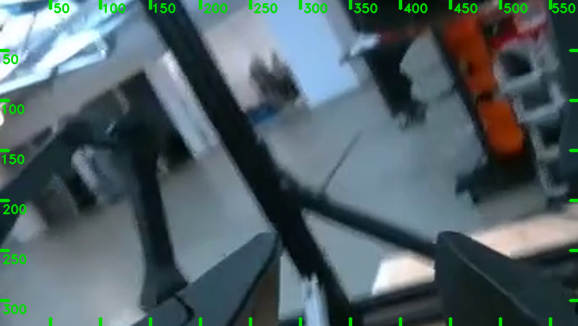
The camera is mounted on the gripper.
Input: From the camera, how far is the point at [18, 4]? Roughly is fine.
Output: 15 ft
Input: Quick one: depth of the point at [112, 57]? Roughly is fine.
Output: 17 ft
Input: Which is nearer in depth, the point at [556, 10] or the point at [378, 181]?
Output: the point at [556, 10]
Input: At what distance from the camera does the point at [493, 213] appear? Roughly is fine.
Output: 8 ft
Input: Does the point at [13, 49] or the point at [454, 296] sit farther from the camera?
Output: the point at [13, 49]
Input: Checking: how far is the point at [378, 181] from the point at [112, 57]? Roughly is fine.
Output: 10 ft
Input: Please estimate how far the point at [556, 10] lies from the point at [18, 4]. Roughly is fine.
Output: 17 ft
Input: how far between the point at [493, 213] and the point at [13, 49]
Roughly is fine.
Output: 15 ft
